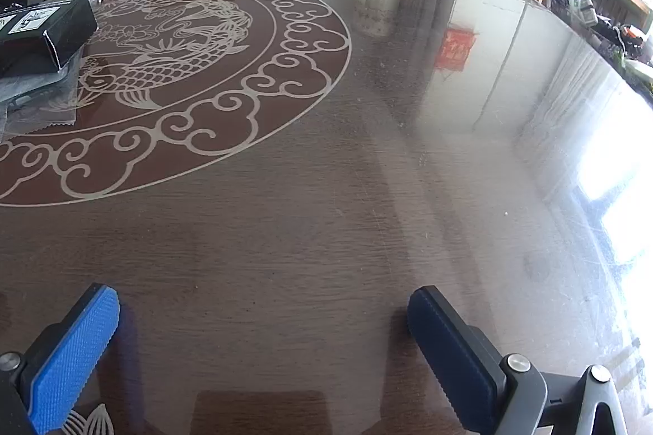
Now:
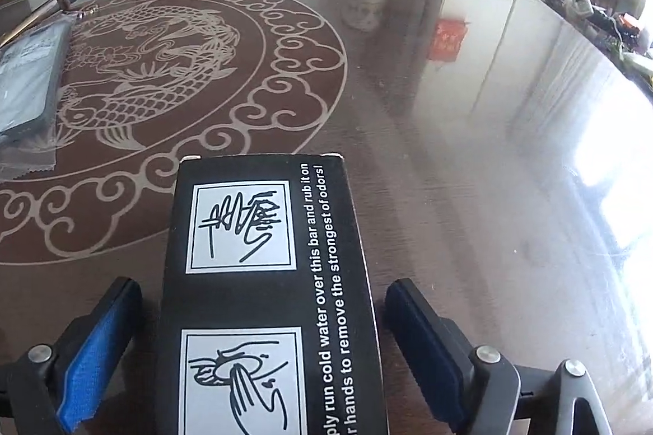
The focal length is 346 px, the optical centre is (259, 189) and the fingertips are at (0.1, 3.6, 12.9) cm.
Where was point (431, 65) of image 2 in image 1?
[438, 74]
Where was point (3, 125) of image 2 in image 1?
[26, 87]
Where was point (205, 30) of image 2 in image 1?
[220, 14]
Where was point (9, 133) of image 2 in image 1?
[31, 94]
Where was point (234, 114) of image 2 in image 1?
[245, 82]
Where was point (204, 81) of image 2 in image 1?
[218, 55]
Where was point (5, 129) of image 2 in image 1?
[28, 91]
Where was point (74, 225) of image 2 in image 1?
[91, 171]
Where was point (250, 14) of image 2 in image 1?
[263, 2]
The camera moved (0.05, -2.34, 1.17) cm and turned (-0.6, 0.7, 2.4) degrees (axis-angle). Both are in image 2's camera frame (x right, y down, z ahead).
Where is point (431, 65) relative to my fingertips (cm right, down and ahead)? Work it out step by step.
Same point in image 1: (438, 74)
Lens distortion: too large to triangulate
Depth ≈ 21.7 cm
Right of the camera ≈ 12.5 cm
Down from the camera ≈ -9.0 cm
Offset = (right, down, depth) − fingertips = (12.5, -9.0, 21.7) − (0.1, 3.6, 12.9) = (12.4, -12.6, 8.8) cm
Is that point where the fingertips would close? no
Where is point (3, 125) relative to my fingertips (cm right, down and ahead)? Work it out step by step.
Same point in image 1: (26, 87)
Lens distortion: too large to triangulate
Depth ≈ 17.4 cm
Right of the camera ≈ -16.4 cm
Down from the camera ≈ -4.1 cm
Offset = (right, down, depth) − fingertips = (-16.4, -4.1, 17.4) − (0.1, 3.6, 12.9) = (-16.5, -7.7, 4.5) cm
Is that point where the fingertips would close? no
